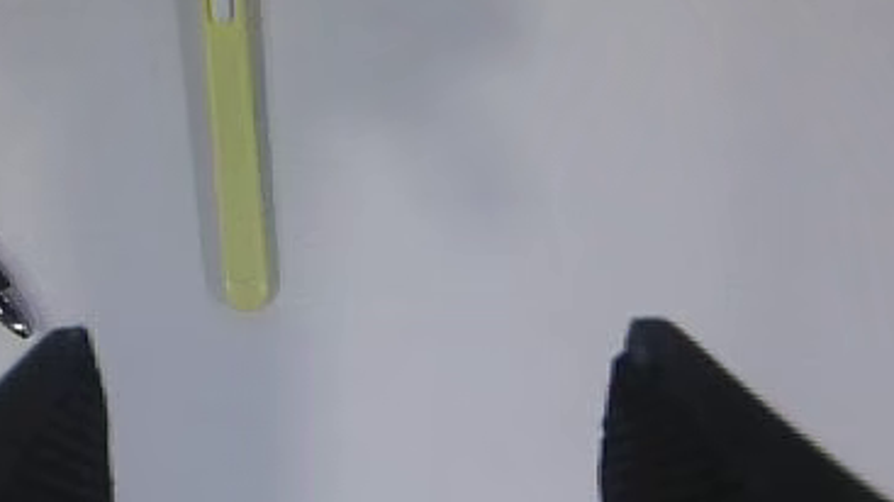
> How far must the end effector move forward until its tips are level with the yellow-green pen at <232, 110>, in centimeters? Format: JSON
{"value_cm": 24.8}
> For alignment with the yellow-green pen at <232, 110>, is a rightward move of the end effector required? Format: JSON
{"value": false}
